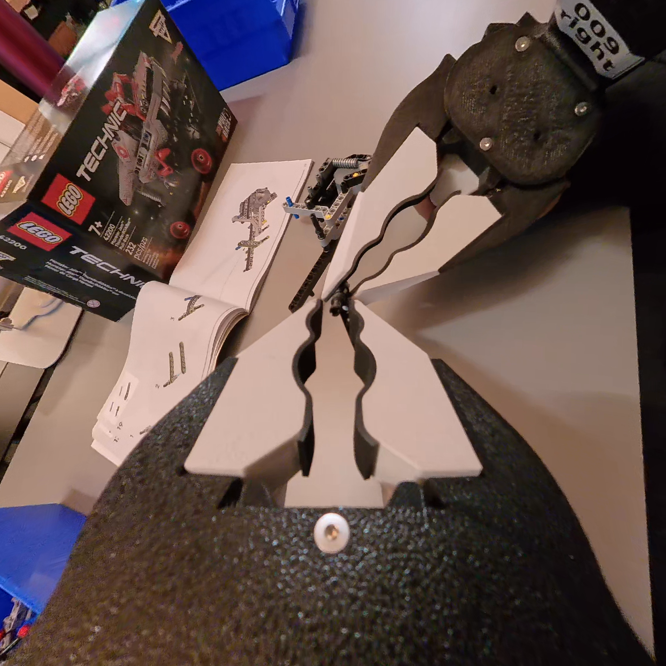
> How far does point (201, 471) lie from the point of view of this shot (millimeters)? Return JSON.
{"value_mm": 63}
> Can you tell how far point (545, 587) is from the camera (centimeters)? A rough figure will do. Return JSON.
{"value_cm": 4}
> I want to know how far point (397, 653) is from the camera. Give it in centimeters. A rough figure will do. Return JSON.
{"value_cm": 4}
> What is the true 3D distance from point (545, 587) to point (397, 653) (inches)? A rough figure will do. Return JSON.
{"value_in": 1}
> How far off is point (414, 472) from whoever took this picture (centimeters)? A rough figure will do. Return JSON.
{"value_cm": 6}
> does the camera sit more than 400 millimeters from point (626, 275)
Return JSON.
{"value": false}
